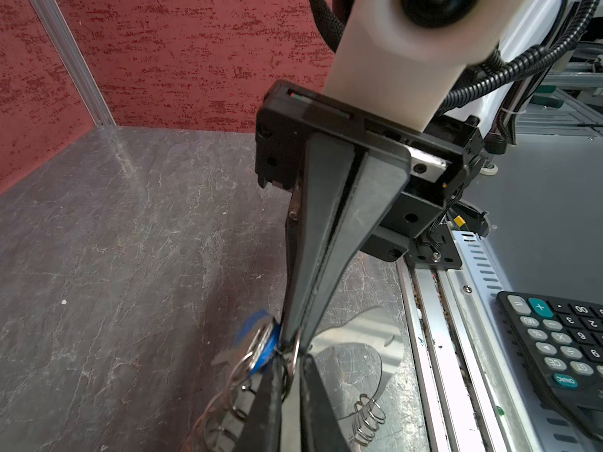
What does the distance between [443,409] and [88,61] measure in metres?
0.93

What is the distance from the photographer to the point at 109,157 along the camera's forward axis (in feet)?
1.77

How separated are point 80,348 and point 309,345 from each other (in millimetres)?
320

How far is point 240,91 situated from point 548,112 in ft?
2.62

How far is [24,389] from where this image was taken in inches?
9.71

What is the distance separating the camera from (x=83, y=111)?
63.7cm

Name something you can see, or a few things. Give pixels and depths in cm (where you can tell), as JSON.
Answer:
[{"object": "thin silver ring", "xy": [296, 347]}, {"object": "blue key tag", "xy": [265, 344], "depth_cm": 9.7}]

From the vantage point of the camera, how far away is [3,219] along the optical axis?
407 mm

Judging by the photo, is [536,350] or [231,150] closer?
[536,350]

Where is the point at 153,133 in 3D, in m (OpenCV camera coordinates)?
(-0.367, -0.216, 0.614)

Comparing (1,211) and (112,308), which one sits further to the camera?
(1,211)

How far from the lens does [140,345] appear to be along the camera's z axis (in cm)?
27.8

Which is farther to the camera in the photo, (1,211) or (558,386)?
(1,211)

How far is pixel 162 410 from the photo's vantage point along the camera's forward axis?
0.24 m

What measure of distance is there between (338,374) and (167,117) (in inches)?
28.40

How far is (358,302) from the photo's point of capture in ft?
1.05

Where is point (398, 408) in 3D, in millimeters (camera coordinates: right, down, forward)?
(91, 162, 246)

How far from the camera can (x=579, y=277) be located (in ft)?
1.14
